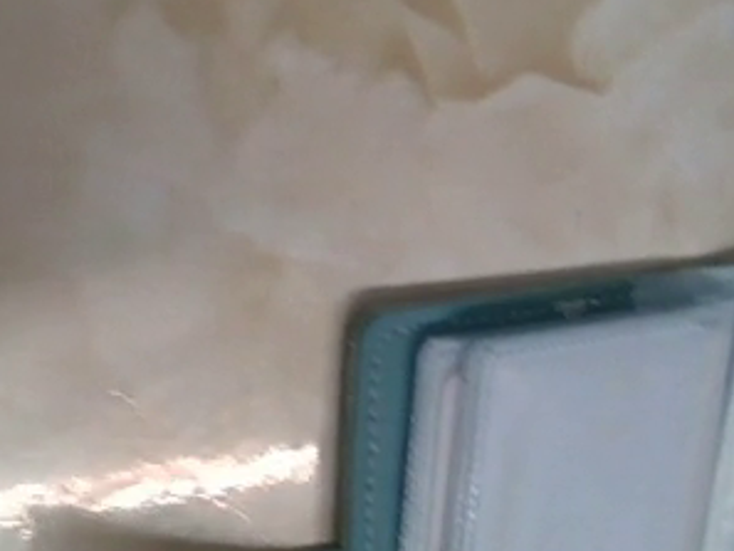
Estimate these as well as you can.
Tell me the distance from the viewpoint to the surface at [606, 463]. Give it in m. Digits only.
0.180
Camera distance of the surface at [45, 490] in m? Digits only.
0.132
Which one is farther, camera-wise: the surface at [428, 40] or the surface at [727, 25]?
surface at [727, 25]
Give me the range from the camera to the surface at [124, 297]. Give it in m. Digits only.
0.132
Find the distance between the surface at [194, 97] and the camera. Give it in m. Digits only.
0.131
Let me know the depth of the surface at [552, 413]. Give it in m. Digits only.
0.169
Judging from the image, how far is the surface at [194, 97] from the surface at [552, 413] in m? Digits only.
0.081
